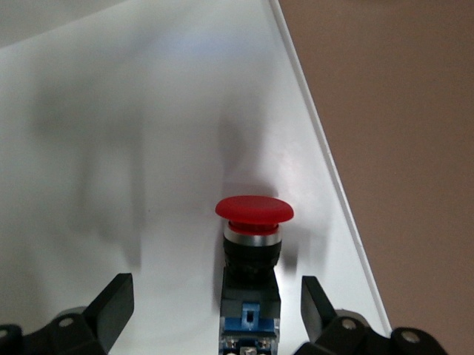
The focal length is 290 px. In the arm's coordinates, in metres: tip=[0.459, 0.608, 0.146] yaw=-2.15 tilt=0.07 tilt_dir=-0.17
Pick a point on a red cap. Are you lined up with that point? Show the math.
Red cap: pixel (252, 214)
Where the gripper would land: (219, 282)
Gap right in the image ≈ 0.018 m
Gap up in the image ≈ 0.043 m
Image right, in the arm's axes = (cos(yaw), sin(yaw)) = (cos(-2.15), sin(-2.15)) = (-0.547, -0.837)
Image up, in the arm's axes = (-sin(yaw), cos(yaw)) = (0.837, -0.547)
Move = gap right × image right + gap up × image up = 0.018 × (-0.547, -0.837) + 0.043 × (0.837, -0.547) = (0.026, -0.039) m
New position = tip + move = (0.459, 0.608) + (0.026, -0.039) = (0.485, 0.569) m
Length of the move = √(0.026² + (-0.039)²) = 0.047 m
Lined up (within 0.02 m)? 0.047 ≥ 0.02, so no
